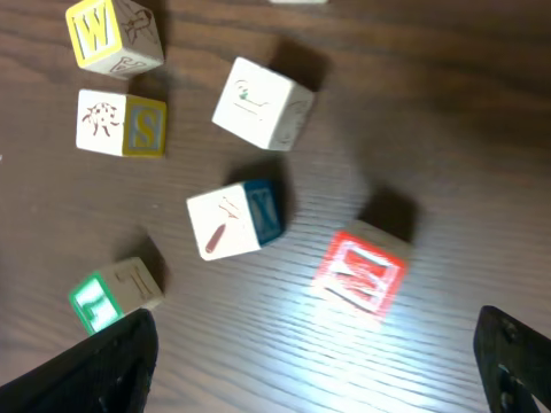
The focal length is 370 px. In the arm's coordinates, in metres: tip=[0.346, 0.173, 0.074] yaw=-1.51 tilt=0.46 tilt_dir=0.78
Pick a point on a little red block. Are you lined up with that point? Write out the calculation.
Little red block: pixel (361, 273)
Going straight down, the gripper lands at: (354, 280)
Error right in the picture ≈ 0.002 m
Error up in the picture ≈ 0.003 m
Picture right, in the arm's axes = (cos(yaw), sin(yaw)) = (cos(-1.51), sin(-1.51)) = (0.061, -0.998)
Picture up, in the arm's axes = (-sin(yaw), cos(yaw)) = (0.998, 0.061)
Move = error right · picture right + error up · picture up = 0.002 · (0.061, -0.998) + 0.003 · (0.998, 0.061) = (0.003, -0.002) m
New position = tip + move = (0.346, 0.173) + (0.003, -0.002) = (0.349, 0.171) m
Distance to move = √(0.003² + (-0.002)²) = 0.004 m
Lined up (within 0.02 m)? 0.004 < 0.02, so yes
